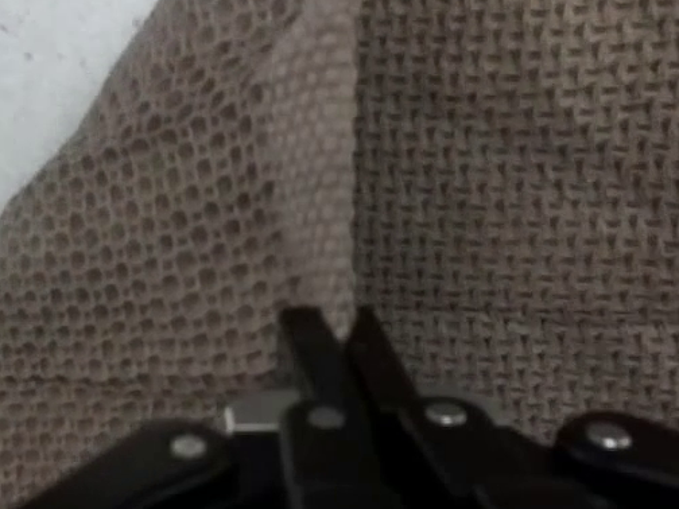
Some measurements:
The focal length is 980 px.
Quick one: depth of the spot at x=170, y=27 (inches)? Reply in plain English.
Seen from the camera, the spot at x=170, y=27 lies at a depth of 7.5 inches.
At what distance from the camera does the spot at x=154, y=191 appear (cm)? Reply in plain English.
Measured from the camera, the spot at x=154, y=191 is 19.1 centimeters away.
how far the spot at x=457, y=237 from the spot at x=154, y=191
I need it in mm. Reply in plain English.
The Euclidean distance from the spot at x=457, y=237 to the spot at x=154, y=191 measures 74 millimeters.
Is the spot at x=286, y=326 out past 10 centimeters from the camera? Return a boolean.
True
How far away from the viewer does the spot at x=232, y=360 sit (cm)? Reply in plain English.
The camera sees the spot at x=232, y=360 at a depth of 19.5 centimeters.
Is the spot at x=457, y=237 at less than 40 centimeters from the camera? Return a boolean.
True
